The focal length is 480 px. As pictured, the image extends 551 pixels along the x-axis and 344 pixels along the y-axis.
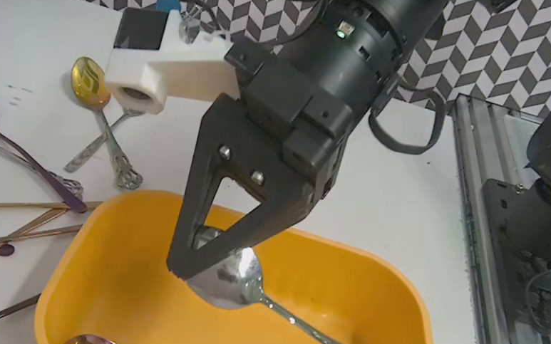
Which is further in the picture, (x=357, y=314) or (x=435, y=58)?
(x=435, y=58)

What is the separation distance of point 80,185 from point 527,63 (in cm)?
62.1

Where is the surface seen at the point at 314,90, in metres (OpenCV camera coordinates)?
(0.015, -0.031, 0.217)

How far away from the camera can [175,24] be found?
262 millimetres

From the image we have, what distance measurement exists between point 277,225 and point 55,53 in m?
0.494

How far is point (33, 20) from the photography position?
25.73 inches

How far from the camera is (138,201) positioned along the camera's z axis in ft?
1.166

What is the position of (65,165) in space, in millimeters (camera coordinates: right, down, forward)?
(-204, -5, 439)

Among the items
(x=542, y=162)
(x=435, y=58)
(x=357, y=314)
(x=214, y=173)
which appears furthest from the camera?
(x=435, y=58)

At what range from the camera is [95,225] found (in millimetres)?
325

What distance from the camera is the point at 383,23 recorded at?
25.8 cm

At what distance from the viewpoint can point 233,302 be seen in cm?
27.4

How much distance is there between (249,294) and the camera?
0.273 m

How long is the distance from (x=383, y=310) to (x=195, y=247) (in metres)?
0.180

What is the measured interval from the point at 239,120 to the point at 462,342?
291 millimetres

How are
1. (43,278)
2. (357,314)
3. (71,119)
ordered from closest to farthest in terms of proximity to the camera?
1. (43,278)
2. (357,314)
3. (71,119)

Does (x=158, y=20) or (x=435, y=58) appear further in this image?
(x=435, y=58)

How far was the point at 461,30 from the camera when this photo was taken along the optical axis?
735 mm

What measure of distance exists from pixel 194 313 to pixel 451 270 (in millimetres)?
254

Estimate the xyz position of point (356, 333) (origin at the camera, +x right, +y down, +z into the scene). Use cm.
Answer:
(6.0, 12.0, 38.5)

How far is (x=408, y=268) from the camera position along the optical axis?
0.467 m

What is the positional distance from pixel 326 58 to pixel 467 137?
0.475 metres

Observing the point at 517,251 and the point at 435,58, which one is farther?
the point at 435,58
